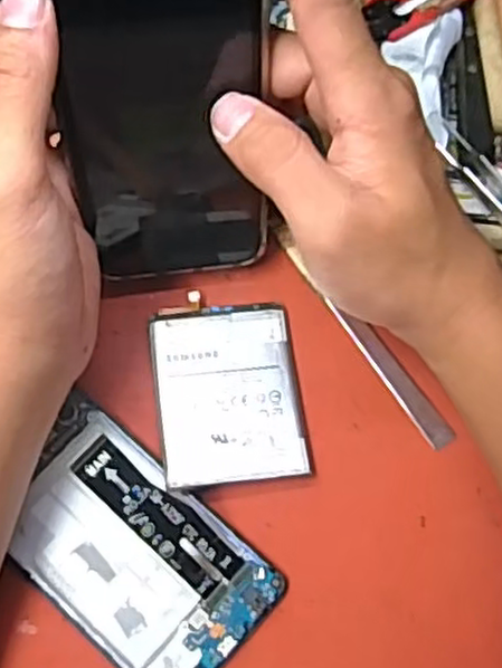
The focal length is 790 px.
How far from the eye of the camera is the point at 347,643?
31.8cm

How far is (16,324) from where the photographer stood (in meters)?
0.255

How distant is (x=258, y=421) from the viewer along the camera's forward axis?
13.14 inches

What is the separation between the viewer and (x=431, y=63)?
14.78 inches

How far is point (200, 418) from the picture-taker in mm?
333

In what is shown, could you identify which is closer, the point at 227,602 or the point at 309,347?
the point at 227,602

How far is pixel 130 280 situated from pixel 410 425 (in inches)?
5.43

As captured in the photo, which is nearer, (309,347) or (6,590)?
(6,590)

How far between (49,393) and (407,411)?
0.155 meters

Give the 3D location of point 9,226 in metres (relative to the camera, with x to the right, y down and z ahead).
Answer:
(-0.074, -0.032, 0.243)

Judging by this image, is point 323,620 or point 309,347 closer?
point 323,620

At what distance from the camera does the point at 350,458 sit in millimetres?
338

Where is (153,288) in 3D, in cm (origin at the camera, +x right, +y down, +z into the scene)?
(-4.3, -1.9, 35.2)

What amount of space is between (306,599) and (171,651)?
6.0 centimetres

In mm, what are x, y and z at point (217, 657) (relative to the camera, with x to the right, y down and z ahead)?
(-13, 128, 303)

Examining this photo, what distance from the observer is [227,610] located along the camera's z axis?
12.17 inches

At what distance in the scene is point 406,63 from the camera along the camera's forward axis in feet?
1.273

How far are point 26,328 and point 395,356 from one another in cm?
16.9

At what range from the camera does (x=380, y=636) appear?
1.048 feet

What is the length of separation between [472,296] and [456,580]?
122mm

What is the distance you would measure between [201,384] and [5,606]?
4.76 inches

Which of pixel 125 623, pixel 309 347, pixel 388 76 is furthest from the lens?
pixel 309 347

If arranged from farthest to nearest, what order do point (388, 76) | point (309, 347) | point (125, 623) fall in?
point (309, 347)
point (125, 623)
point (388, 76)
